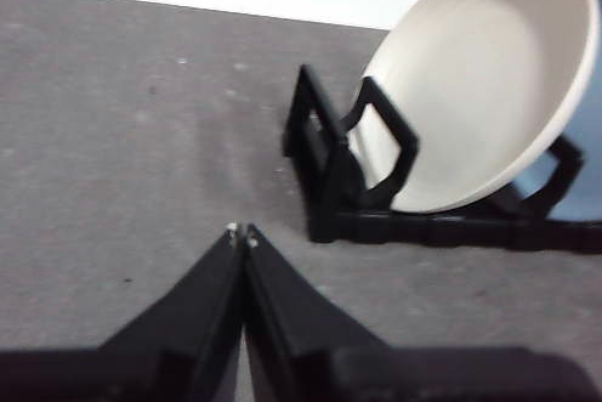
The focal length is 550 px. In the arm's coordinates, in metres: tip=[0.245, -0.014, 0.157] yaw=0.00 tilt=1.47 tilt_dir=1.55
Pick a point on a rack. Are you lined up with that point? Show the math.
Rack: at (336, 160)
Spot straight below the gripper: below the picture
Offset right in the picture ~ 0.071 m
Offset up in the picture ~ 0.199 m
Picture right, in the arm's axes = (cos(yaw), sin(yaw)) = (cos(0.00), sin(0.00)) = (1.000, 0.000)
Picture up, in the arm's axes = (-sin(yaw), cos(yaw)) = (0.000, 1.000)
Move = offset right * picture right + offset up * picture up = 0.071 * (1.000, 0.000) + 0.199 * (0.000, 1.000) = (0.071, 0.199) m
New position = tip + move = (0.245, -0.014) + (0.071, 0.199) = (0.316, 0.185) m
Length of the move = sqrt(0.071**2 + 0.199**2) = 0.211 m
Lined up (within 0.02 m)? 0.211 >= 0.02, so no
